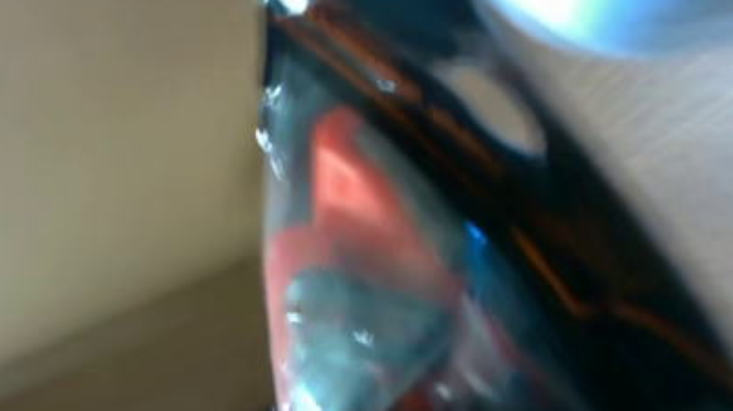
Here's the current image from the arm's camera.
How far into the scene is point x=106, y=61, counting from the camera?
30.6 cm from the camera.

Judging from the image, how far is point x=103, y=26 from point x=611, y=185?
Roughly 23.8 cm.

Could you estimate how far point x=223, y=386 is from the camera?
Roughly 74.5 cm from the viewpoint.

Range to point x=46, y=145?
Approximately 34.8 cm.

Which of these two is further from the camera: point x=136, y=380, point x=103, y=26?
Probably point x=136, y=380.

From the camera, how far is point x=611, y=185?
I'd estimate 18.5 cm.

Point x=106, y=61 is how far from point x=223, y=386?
Best guess: 54.0 cm.

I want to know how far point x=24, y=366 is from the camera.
70.8 cm from the camera.

